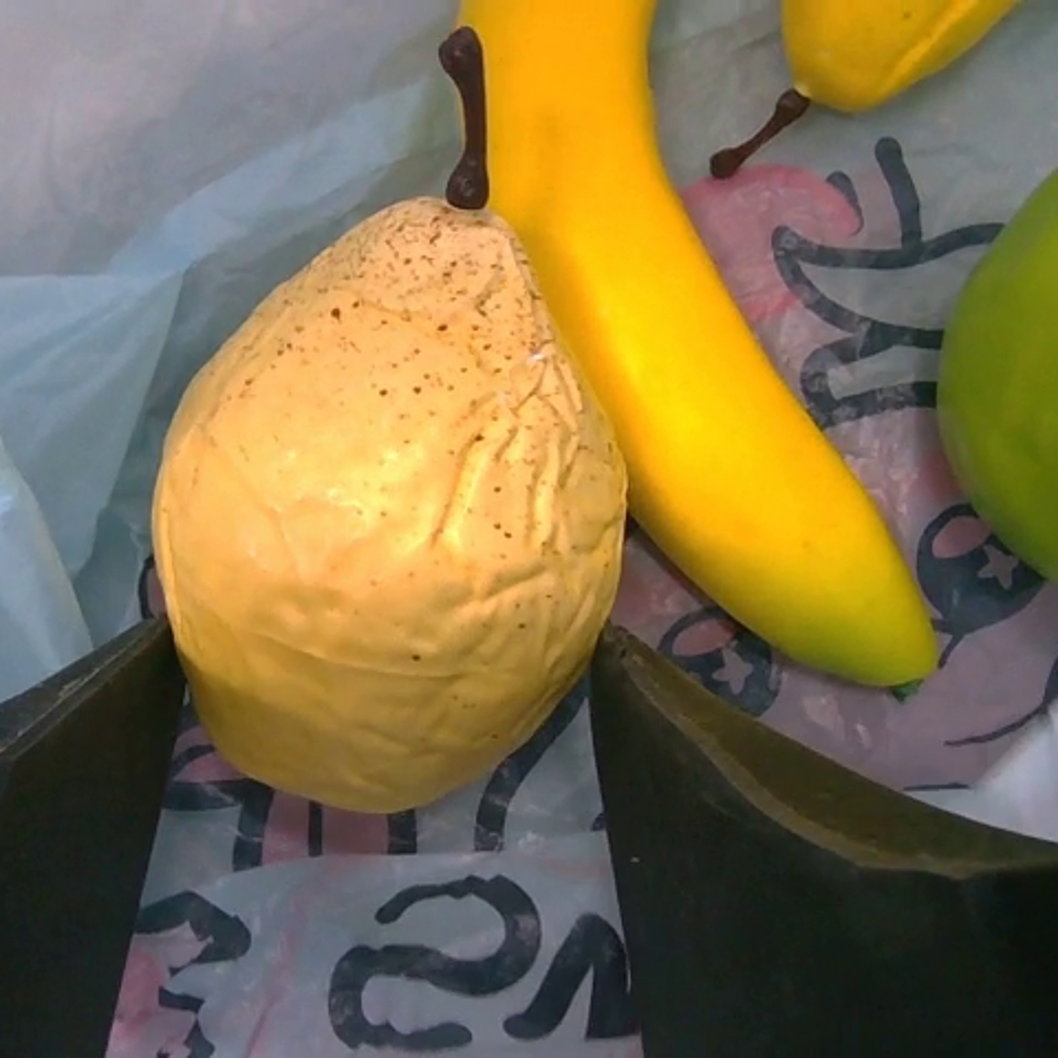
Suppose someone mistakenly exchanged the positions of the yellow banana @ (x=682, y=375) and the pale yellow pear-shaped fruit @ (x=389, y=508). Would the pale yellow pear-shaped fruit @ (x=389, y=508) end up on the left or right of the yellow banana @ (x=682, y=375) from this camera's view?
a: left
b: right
b
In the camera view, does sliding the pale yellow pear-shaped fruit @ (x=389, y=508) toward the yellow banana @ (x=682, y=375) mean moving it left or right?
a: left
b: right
b
